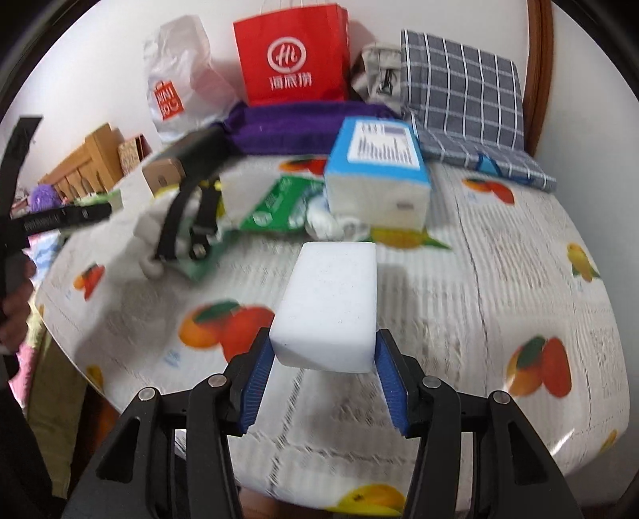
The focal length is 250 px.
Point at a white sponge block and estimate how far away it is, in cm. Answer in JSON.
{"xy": [332, 308], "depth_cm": 11.3}
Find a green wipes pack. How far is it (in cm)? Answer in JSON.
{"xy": [280, 204], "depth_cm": 22.7}
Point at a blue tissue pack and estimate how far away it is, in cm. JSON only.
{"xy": [380, 168], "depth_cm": 18.7}
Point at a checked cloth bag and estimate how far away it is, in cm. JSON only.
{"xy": [463, 88], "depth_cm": 30.6}
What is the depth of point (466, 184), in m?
0.269
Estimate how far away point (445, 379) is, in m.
0.132
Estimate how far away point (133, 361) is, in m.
0.148
